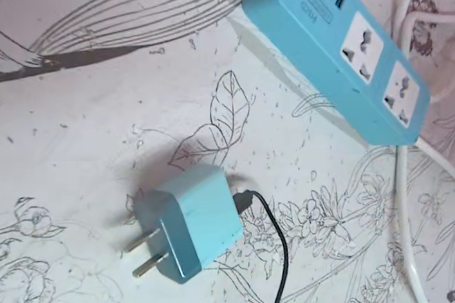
What's the grasp width for the blue adapter, in m?
Probably around 0.050 metres.
What's the depth to the blue adapter, in m?
0.212 metres or so.
